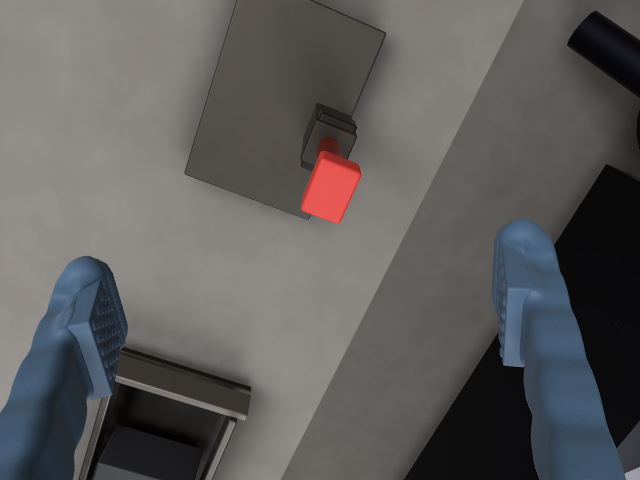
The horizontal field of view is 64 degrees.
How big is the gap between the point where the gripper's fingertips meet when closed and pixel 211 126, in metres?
0.264

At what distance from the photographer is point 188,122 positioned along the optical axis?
16.82 inches

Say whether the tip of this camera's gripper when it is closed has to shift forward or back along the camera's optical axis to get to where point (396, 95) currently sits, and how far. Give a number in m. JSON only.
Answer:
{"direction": "forward", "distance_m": 0.242}

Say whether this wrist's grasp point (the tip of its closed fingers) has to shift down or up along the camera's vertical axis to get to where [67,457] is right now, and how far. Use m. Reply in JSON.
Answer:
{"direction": "down", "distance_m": 0.035}

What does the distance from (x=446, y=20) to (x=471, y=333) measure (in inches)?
37.46

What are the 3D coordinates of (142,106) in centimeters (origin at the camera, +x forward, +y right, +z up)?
(42.2, -14.5, 10.9)

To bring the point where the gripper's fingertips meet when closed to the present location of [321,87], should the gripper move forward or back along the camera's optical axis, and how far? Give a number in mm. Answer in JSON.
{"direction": "forward", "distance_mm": 217}

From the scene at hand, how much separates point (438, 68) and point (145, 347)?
1.247ft

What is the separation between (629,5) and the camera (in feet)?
3.069

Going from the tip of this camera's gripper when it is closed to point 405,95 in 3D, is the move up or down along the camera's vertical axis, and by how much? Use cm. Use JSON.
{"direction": "up", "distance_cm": 13.0}

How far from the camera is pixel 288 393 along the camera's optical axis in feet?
1.775

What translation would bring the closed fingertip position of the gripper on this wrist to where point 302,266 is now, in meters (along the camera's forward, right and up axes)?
(0.305, -0.011, -0.012)

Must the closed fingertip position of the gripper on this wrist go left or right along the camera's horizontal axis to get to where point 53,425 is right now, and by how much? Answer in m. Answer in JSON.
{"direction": "left", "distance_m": 0.052}

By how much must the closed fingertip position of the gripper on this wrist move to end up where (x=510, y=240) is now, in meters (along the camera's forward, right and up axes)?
(-0.021, 0.063, 0.013)

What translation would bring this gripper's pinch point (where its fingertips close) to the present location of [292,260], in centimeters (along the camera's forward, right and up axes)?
(30.2, -2.0, -0.6)

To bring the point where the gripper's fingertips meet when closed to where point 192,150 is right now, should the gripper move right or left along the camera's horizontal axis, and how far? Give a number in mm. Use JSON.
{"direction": "left", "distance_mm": 97}

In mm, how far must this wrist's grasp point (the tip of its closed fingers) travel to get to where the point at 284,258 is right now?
303

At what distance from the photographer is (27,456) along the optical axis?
9.9 cm

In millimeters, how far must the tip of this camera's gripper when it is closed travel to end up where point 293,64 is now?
256

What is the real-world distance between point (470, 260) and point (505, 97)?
35.4 cm
